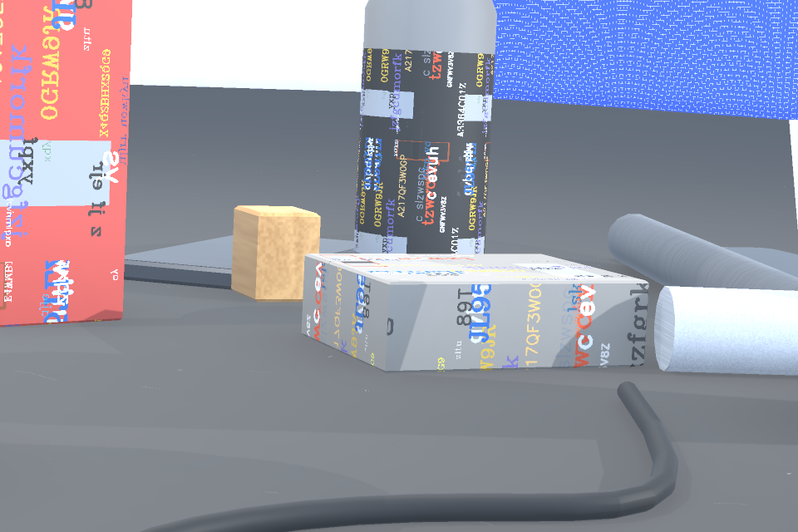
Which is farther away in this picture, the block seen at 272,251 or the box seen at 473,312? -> block
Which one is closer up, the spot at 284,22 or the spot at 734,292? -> spot at 734,292
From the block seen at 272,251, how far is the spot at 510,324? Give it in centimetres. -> 15.2
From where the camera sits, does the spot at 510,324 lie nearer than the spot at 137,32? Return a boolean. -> true
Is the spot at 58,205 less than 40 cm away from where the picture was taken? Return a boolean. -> false
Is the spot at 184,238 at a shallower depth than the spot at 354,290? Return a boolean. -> false
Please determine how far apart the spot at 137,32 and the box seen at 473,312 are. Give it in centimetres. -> 370.7
